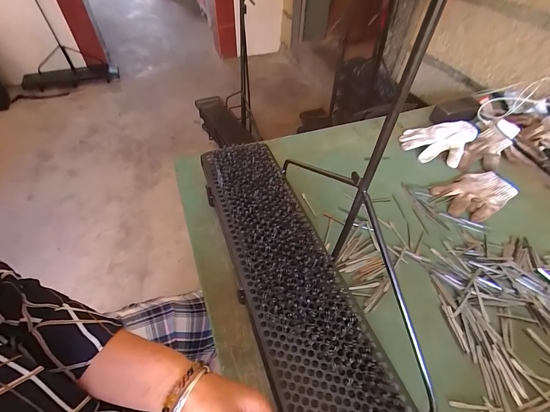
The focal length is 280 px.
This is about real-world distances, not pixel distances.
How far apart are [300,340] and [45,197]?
173.0 cm

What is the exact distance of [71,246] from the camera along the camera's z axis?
4.296 feet

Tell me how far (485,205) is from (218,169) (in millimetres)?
563

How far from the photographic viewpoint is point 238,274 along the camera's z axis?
41.6 centimetres

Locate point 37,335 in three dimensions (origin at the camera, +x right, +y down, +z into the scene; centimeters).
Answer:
(-23.2, 12.7, 27.4)

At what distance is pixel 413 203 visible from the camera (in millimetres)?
617

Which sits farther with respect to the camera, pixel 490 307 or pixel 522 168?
pixel 522 168

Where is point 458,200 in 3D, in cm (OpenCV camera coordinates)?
(39.9, -1.3, 60.9)

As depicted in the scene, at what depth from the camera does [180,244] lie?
1.21 meters

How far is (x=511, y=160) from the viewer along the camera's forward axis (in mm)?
697

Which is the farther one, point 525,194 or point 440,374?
point 525,194

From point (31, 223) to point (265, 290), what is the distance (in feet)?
5.23

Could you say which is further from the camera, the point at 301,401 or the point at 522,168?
the point at 522,168

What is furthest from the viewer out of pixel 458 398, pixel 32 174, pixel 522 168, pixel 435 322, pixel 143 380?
pixel 32 174

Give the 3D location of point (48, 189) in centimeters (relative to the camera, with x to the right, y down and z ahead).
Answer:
(-125.0, -9.3, 154.5)

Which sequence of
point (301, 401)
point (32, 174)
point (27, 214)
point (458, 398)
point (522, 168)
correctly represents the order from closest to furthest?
point (301, 401) → point (458, 398) → point (522, 168) → point (27, 214) → point (32, 174)

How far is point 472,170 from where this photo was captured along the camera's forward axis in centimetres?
69.4

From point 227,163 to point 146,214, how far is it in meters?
0.97

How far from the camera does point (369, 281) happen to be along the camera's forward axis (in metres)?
0.48

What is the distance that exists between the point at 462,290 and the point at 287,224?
0.32m

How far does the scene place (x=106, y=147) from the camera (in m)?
1.68

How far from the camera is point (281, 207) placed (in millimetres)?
478

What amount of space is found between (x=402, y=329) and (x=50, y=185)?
186.2 centimetres
